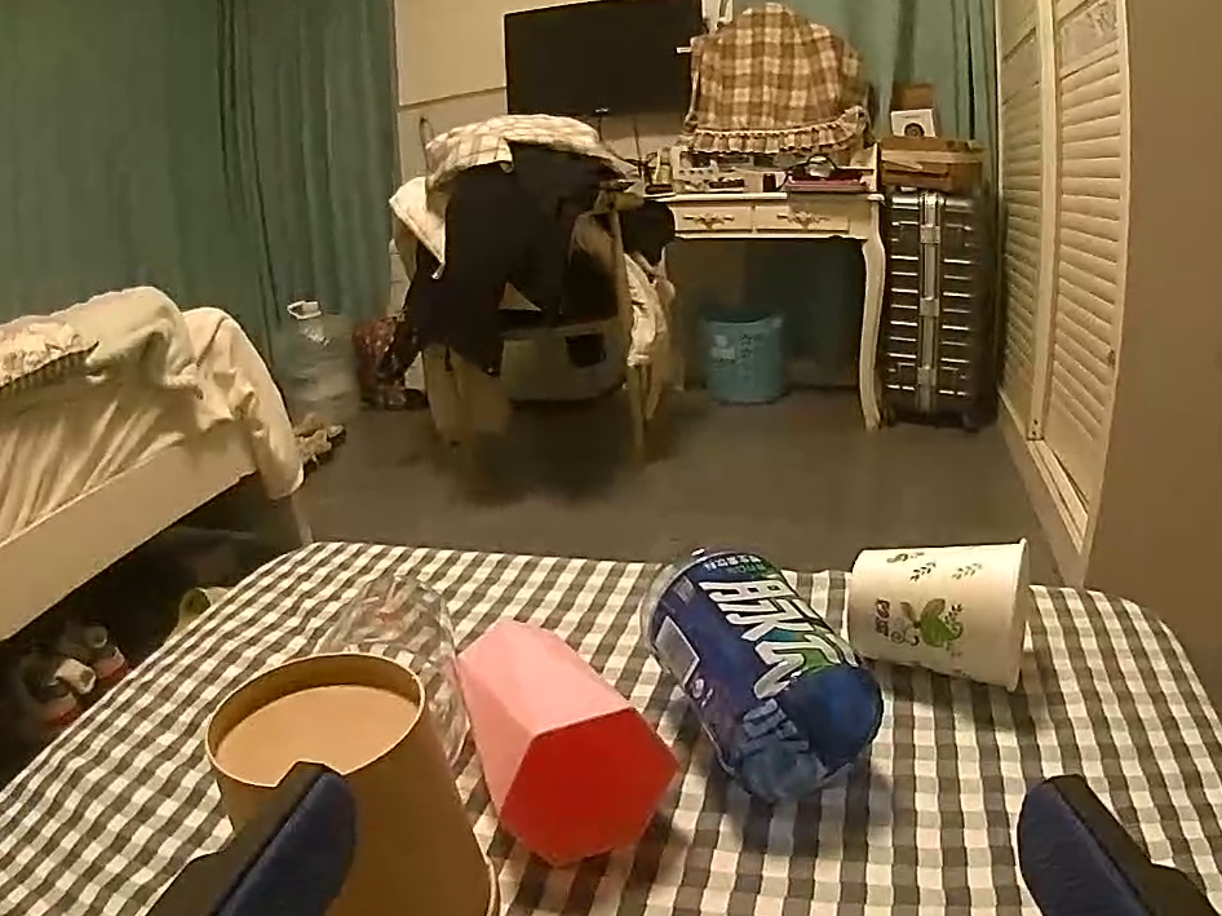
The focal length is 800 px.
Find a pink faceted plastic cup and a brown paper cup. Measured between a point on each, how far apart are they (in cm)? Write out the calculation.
Pink faceted plastic cup: at (579, 774), depth ≈ 26.3 cm
Brown paper cup: at (415, 908), depth ≈ 21.5 cm
Difference in the image plane ≈ 5.7 cm
Depth difference = 26.3 − 21.5 = 4.8 cm
Distance = √(difference in the image plane² + depth difference²) = √(5.7² + 4.8²) = 7.5 cm
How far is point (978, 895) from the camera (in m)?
0.251
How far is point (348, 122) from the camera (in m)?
2.838
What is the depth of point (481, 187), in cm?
154.7
